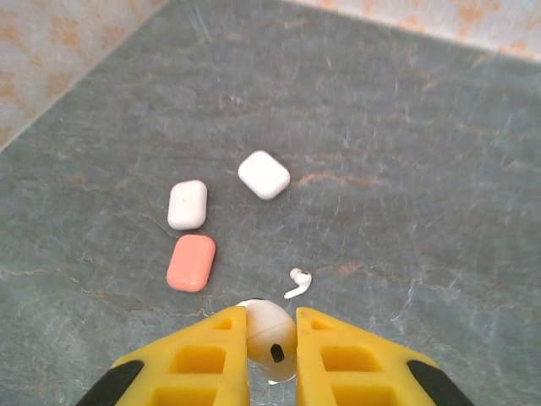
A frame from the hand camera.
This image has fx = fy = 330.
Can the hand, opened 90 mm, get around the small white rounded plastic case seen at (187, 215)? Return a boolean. true
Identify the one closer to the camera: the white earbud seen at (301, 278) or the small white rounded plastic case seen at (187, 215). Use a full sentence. From the camera's viewpoint, the closer of the white earbud seen at (301, 278) and the small white rounded plastic case seen at (187, 215) is the white earbud.
